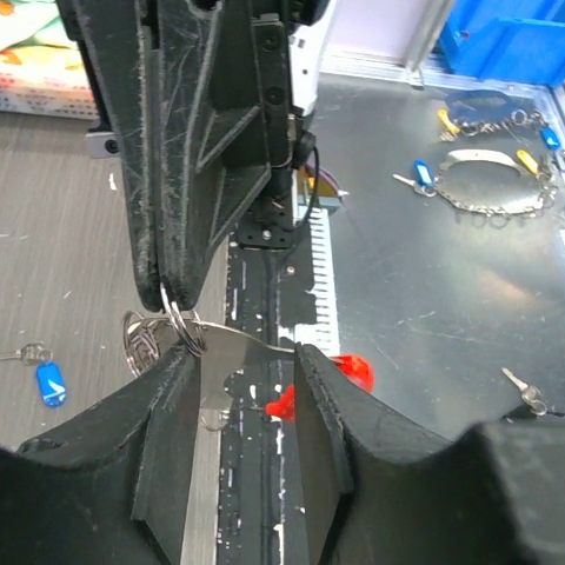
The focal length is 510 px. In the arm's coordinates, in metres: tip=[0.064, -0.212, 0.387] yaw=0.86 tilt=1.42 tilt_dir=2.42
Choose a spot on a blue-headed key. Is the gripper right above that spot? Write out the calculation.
Blue-headed key: at (46, 373)
Going straight down, the gripper lands at: (200, 513)
Offset right in the picture ≈ -0.162 m
Offset up in the picture ≈ 0.125 m
Picture right, in the arm's axes = (cos(yaw), sin(yaw)) = (cos(0.86), sin(0.86)) = (0.652, 0.758)
Picture up, in the arm's axes = (-sin(yaw), cos(yaw)) = (-0.758, 0.652)
Move = offset right × picture right + offset up × picture up = -0.162 × (0.652, 0.758) + 0.125 × (-0.758, 0.652) = (-0.200, -0.041) m
New position = tip + move = (0.064, -0.212) + (-0.200, -0.041) = (-0.136, -0.253) m
Length of the move = √((-0.200)² + (-0.041)²) = 0.204 m
Lined up (within 0.02 m)? 0.204 ≥ 0.02, so no
